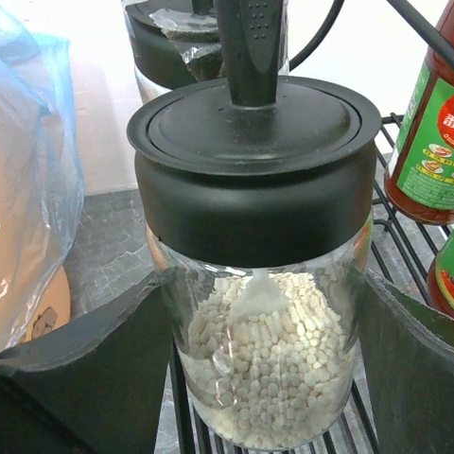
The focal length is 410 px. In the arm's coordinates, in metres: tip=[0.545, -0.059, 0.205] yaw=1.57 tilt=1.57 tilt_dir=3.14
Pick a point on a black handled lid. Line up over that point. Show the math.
Black handled lid: pixel (253, 142)
Going straight down, the gripper lands at: (265, 275)
Error right in the picture ≈ -0.003 m
Error up in the picture ≈ -0.008 m (measured parallel to the ground, though from here the point appears above the landing spot)
Picture right, in the arm's axes = (cos(yaw), sin(yaw)) = (cos(1.57), sin(1.57)) = (0.001, 1.000)
Picture up, in the arm's axes = (-sin(yaw), cos(yaw)) = (-1.000, 0.001)
Move = error right × picture right + error up × picture up = -0.003 × (0.001, 1.000) + (-0.008) × (-1.000, 0.001) = (0.008, -0.003) m
Goal = tip + move = (0.545, -0.059) + (0.008, -0.003) = (0.553, -0.062) m
Length of the move = √(0.008² + (-0.003)²) = 0.009 m
Lined up already (within 0.02 m)? 0.009 < 0.02, so yes
